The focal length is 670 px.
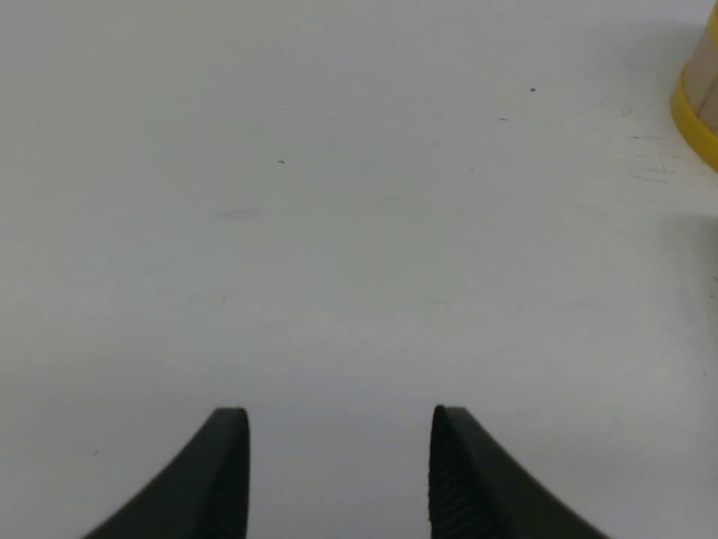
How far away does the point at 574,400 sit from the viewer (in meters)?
0.264

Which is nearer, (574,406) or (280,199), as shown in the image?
(574,406)

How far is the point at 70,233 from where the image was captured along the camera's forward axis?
29.9cm

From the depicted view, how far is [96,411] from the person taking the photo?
23.6cm

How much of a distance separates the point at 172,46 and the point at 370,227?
0.685ft

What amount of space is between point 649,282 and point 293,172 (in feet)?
0.586

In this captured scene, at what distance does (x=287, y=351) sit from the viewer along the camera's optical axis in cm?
26.5

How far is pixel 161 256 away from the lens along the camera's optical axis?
0.295m

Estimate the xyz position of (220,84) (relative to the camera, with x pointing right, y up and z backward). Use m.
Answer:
(-0.084, 0.112, -0.407)

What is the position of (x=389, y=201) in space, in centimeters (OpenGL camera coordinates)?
(1.5, 3.5, -34.3)

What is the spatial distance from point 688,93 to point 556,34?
0.130 meters

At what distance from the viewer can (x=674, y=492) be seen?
24.0 centimetres

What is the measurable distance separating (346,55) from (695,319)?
0.884 ft

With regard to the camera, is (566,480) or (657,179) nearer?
(566,480)

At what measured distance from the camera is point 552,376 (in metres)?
0.272

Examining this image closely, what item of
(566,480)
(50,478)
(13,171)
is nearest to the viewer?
(50,478)

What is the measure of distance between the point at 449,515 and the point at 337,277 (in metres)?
0.200

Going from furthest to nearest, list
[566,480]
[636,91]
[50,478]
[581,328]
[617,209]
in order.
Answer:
[636,91] → [617,209] → [581,328] → [566,480] → [50,478]

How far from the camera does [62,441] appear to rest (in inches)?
8.90

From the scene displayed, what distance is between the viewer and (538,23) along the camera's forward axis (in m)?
0.523

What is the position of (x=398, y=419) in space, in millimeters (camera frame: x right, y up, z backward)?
(14, -55, -249)

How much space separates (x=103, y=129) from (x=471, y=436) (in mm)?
316
